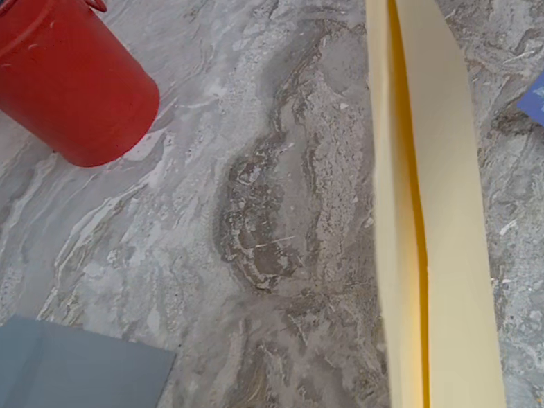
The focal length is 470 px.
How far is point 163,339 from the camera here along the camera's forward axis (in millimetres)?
311

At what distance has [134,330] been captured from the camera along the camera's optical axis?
324 millimetres

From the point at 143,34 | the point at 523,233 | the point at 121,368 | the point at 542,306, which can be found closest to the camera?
the point at 542,306

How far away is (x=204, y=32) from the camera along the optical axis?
0.442m

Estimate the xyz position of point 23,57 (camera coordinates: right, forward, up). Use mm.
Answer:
(-137, 339, 79)

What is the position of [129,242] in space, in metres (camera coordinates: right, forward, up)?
(-0.091, 0.361, -0.027)

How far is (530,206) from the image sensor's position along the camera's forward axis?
0.243 m

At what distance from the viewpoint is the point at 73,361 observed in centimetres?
33.2

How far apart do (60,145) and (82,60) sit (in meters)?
0.065

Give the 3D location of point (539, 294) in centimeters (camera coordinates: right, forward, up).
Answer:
(14.0, 21.9, -4.4)

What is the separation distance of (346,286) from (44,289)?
8.52 inches

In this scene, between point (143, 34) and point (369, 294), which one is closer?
point (369, 294)

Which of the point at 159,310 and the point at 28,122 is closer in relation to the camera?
the point at 159,310

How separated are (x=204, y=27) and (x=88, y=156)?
13.9cm

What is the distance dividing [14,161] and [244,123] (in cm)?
19.9

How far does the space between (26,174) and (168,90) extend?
0.411 feet

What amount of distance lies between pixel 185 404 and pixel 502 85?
0.270m

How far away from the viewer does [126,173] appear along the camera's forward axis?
0.396 meters

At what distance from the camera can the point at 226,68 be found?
0.408 metres

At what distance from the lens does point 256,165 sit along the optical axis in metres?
0.347

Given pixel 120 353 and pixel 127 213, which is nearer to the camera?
pixel 120 353

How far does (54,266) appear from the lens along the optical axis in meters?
0.380

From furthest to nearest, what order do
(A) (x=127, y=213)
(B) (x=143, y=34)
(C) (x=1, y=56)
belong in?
(B) (x=143, y=34), (A) (x=127, y=213), (C) (x=1, y=56)
